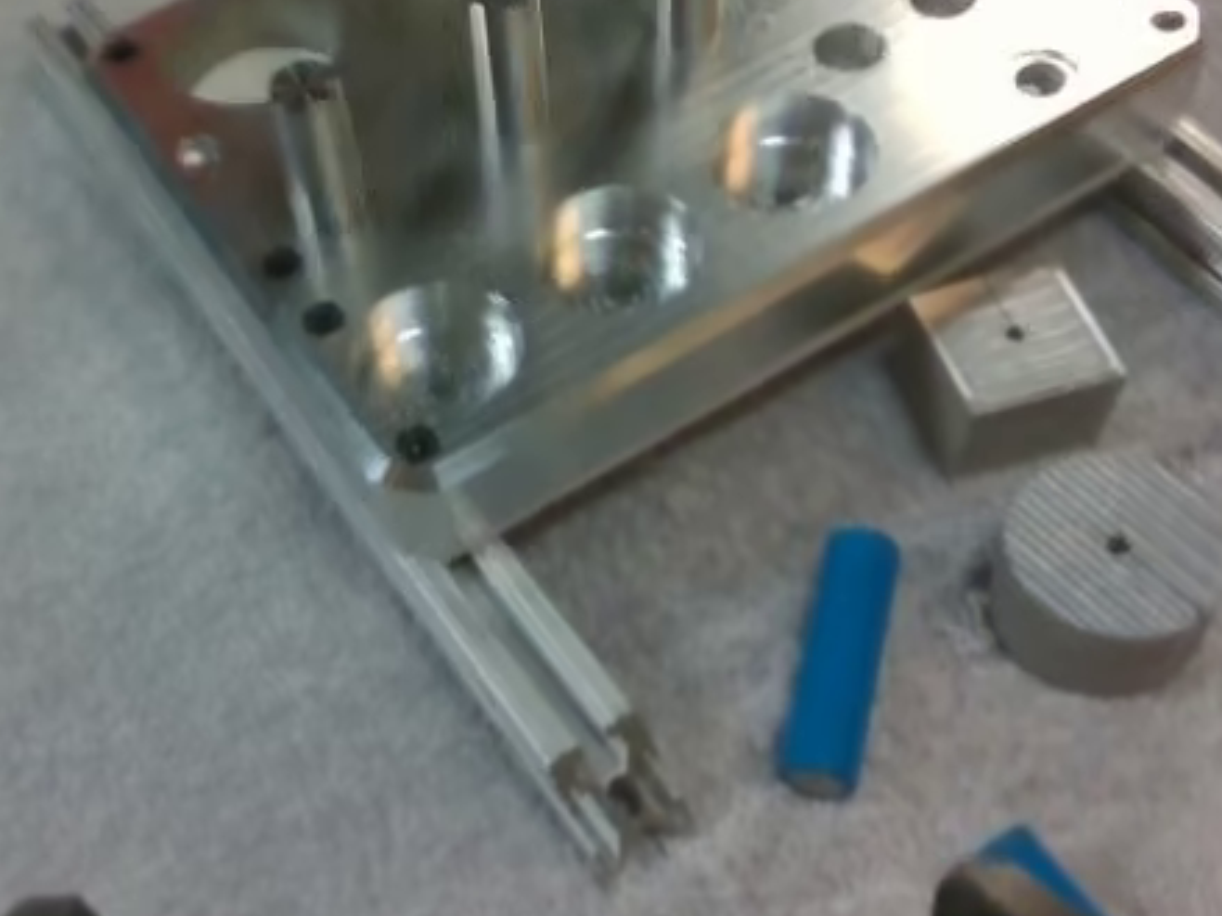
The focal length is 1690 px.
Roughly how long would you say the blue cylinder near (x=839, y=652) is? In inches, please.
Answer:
3
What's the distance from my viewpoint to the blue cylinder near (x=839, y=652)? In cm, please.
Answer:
39
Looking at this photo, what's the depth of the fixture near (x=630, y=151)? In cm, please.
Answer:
43
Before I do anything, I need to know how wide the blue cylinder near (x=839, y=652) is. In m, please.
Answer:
0.02
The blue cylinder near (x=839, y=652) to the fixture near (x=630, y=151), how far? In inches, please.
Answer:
5
